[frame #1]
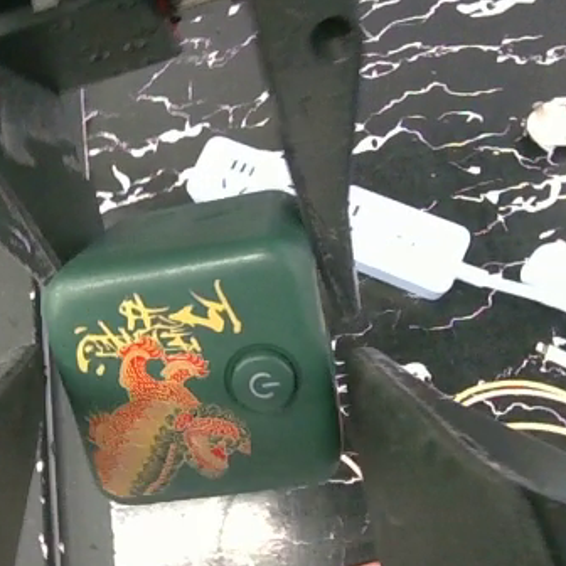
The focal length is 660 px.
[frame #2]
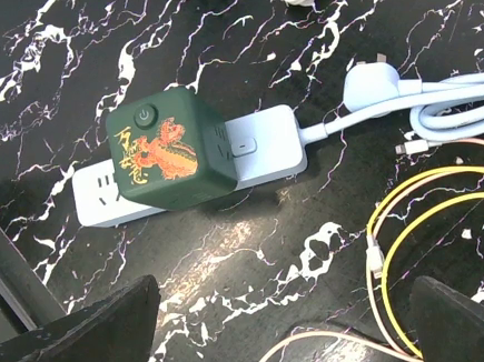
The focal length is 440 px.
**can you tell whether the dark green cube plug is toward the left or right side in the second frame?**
left

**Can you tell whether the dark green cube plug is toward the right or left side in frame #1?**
left

